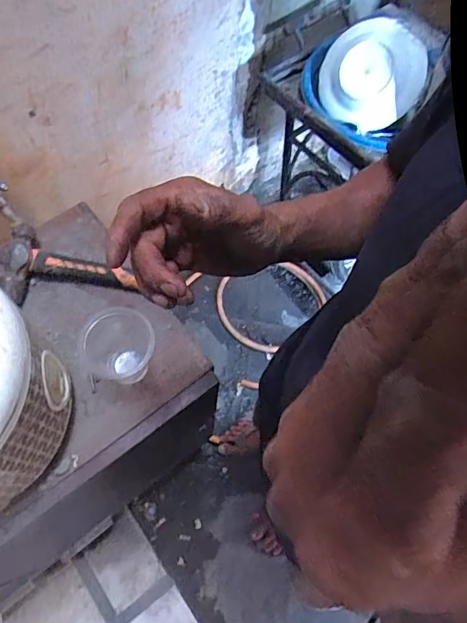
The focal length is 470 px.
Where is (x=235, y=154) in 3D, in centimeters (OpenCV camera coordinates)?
(0.5, -50.7, 152.1)

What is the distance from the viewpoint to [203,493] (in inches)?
53.84

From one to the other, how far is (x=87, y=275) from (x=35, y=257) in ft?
0.27

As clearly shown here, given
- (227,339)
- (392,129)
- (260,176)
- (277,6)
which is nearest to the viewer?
(392,129)

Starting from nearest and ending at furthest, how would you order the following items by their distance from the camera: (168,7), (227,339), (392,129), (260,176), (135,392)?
(135,392)
(168,7)
(392,129)
(227,339)
(260,176)

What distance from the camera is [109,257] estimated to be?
30.5cm

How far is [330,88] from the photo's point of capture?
3.459 ft

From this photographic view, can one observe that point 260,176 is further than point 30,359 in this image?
Yes

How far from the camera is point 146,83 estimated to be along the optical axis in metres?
1.03

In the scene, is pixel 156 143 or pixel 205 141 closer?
pixel 156 143

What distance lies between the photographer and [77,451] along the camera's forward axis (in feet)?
2.01

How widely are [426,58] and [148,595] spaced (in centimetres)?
143.4

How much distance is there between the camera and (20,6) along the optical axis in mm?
738

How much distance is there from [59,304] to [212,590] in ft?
3.12

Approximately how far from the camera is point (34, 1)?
2.440 feet

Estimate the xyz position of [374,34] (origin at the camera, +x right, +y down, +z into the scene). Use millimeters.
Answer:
(308, -605, 1027)

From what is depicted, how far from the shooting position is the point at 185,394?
0.66m

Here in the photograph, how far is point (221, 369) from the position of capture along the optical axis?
149.4 cm

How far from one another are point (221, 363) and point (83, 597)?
72.7 centimetres

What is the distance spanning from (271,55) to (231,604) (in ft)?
4.87

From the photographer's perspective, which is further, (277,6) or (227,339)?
(227,339)

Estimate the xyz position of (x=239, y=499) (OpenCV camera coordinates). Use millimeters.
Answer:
(18, 546, 1370)

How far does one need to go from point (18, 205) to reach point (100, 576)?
3.115 ft
